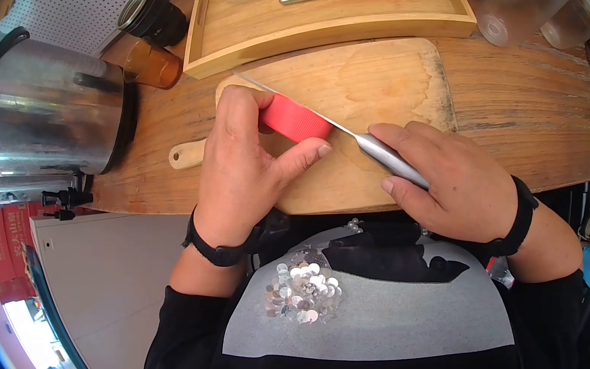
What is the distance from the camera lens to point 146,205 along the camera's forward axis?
349 millimetres

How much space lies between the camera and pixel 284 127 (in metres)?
0.186

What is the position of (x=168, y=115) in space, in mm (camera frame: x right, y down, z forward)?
(-206, -109, 320)

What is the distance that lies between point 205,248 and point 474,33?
39.8 cm

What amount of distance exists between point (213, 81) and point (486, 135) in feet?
1.184

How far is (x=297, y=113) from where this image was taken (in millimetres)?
187

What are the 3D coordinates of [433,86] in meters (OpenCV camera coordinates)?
(0.143, -0.100, 0.192)

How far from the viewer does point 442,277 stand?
0.150 m

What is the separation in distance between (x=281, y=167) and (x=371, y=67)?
14.6 centimetres

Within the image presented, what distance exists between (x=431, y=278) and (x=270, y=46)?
0.957 ft

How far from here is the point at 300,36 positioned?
0.221 m

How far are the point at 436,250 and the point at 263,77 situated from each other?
0.265 m

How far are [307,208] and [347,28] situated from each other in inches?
7.97

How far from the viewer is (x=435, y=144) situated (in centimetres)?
14.0

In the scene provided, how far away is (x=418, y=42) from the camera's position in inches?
7.52

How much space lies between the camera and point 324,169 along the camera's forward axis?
0.769ft

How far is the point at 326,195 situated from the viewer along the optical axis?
23.6cm

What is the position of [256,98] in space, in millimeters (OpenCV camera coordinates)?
(-30, -66, 169)
